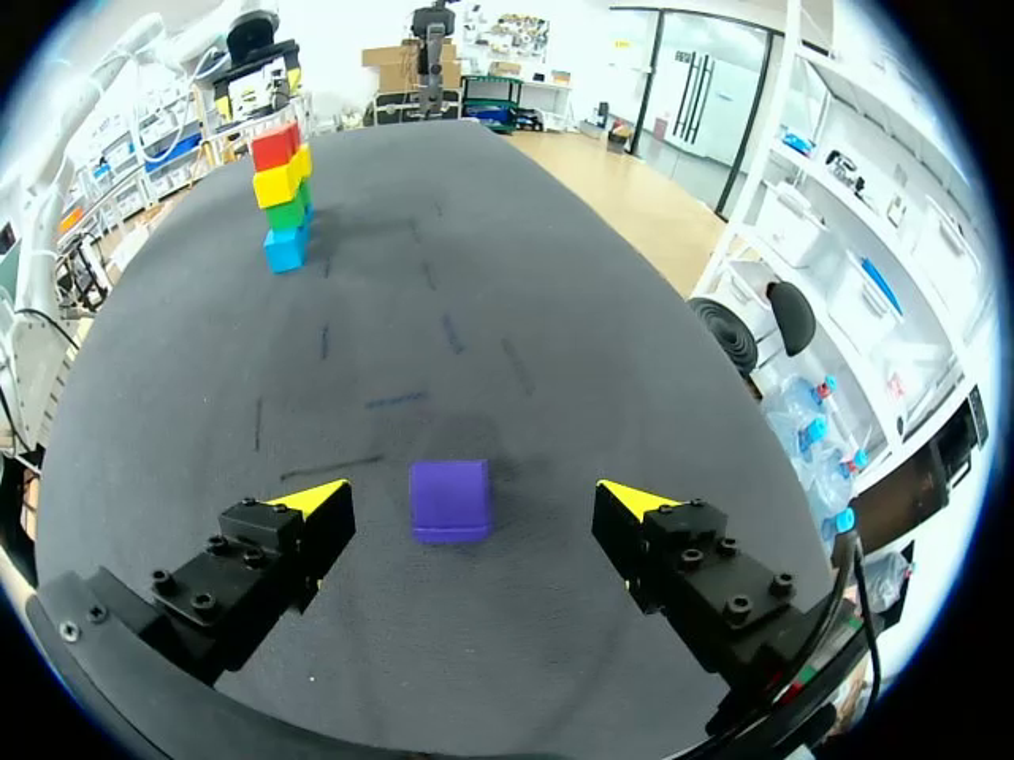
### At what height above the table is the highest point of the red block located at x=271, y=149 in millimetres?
119 millimetres.

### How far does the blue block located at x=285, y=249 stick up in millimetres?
31 millimetres.

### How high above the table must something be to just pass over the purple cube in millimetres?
31 millimetres.

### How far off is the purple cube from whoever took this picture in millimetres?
121 millimetres.

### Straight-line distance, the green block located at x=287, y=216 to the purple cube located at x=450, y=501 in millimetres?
258 millimetres.

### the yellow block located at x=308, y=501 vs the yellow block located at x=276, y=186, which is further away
The yellow block located at x=276, y=186.

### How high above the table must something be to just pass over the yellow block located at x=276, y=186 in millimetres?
87 millimetres.

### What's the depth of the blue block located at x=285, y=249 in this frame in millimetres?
233 millimetres.

